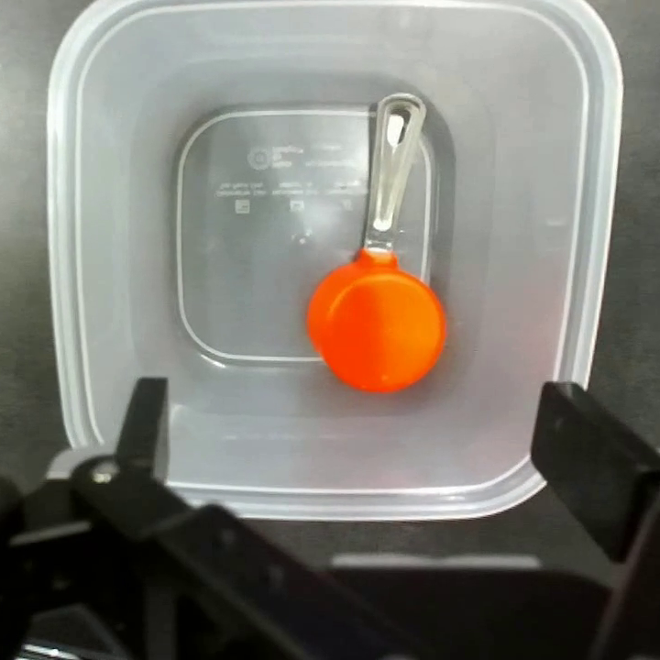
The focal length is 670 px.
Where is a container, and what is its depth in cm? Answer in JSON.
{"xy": [212, 97], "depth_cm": 29.0}
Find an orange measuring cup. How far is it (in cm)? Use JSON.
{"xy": [374, 310], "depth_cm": 26.9}
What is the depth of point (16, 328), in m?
0.314
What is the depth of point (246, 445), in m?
0.294
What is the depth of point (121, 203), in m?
0.256
